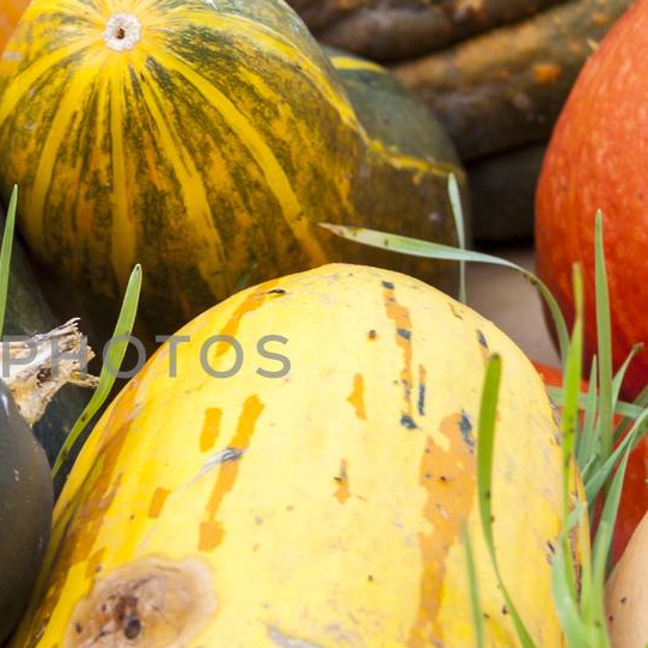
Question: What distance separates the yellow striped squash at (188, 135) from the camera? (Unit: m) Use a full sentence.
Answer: In camera coordinates, the yellow striped squash at (188, 135) has a depth of 0.667 meters.

